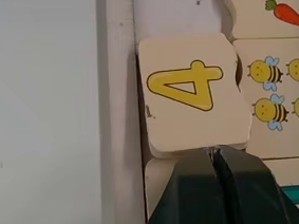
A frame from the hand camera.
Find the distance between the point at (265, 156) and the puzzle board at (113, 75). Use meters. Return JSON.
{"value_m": 0.048}

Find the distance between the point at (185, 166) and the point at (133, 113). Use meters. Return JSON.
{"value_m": 0.034}

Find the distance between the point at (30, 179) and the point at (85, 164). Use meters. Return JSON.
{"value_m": 0.016}

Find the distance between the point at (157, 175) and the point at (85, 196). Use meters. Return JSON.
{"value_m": 0.021}

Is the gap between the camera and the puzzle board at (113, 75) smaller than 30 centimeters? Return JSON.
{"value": true}

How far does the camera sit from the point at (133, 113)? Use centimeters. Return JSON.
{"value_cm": 11.7}

